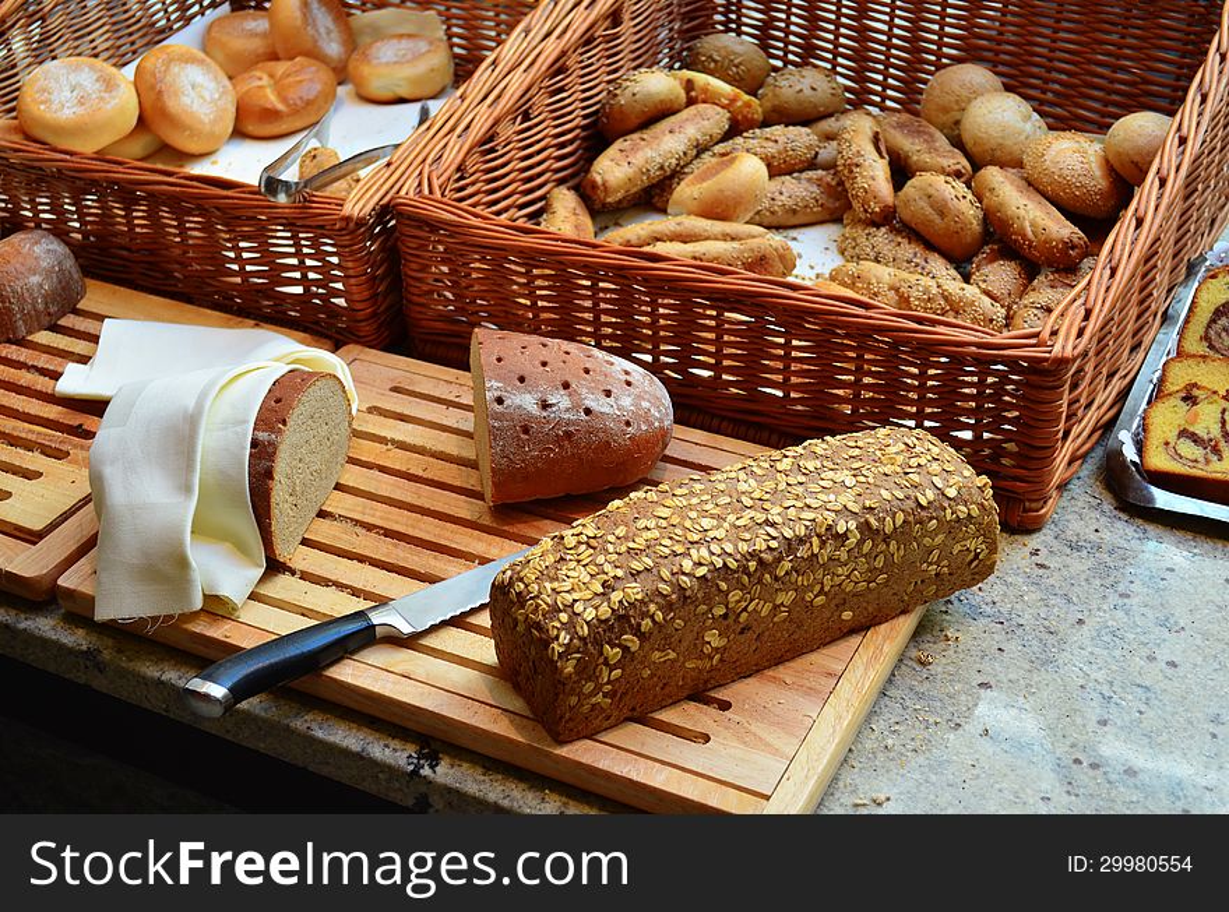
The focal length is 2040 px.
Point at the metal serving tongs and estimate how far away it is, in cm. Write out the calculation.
Location: (328, 173)
Edge pixels: (260, 189), (430, 115)
Apparent size = √((430 - 260)² + (189 - 115)²) = 185 px
Actual size ≈ 12.8 cm
Depth = focal length · actual size / apparent size = 2040 · 12.8 / 185 = 141.1 cm
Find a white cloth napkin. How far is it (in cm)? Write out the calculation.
Location: (179, 460)
Edge pixels: (154, 613), (201, 328)
Apparent size = √((201 - 154)² + (613 - 328)²) = 289 px
Actual size ≈ 17.3 cm
Depth = focal length · actual size / apparent size = 2040 · 17.3 / 289 = 122.1 cm
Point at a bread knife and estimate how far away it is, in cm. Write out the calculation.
Location: (335, 638)
Edge pixels: (185, 700), (525, 552)
Apparent size = √((525 - 185)² + (700 - 552)²) = 371 px
Actual size ≈ 21.2 cm
Depth = focal length · actual size / apparent size = 2040 · 21.2 / 371 = 116.6 cm
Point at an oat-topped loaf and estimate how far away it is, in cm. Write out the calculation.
Location: (738, 571)
Edge pixels: (499, 655), (989, 483)
Apparent size = √((989 - 499)² + (655 - 483)²) = 519 px
Actual size ≈ 29.3 cm
Depth = focal length · actual size / apparent size = 2040 · 29.3 / 519 = 115.2 cm
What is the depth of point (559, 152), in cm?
159.8
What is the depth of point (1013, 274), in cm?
145.9
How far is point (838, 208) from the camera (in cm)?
158.2
